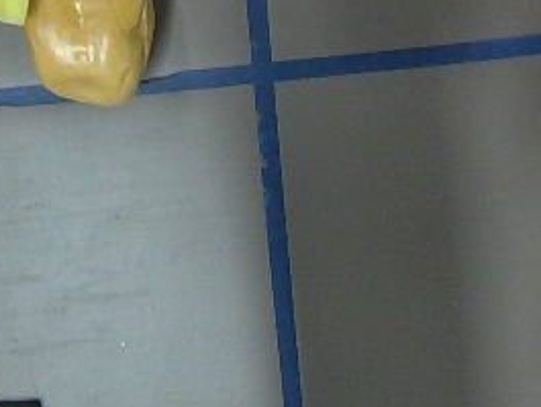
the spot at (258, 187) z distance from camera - 0.465 m
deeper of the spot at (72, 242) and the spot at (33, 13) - The spot at (72, 242)
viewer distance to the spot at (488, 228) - 0.473 m
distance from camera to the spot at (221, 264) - 0.471 m
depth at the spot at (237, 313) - 0.475 m
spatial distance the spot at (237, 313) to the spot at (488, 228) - 0.132 m
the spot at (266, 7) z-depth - 0.451 m
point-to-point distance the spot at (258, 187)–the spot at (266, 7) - 0.087 m
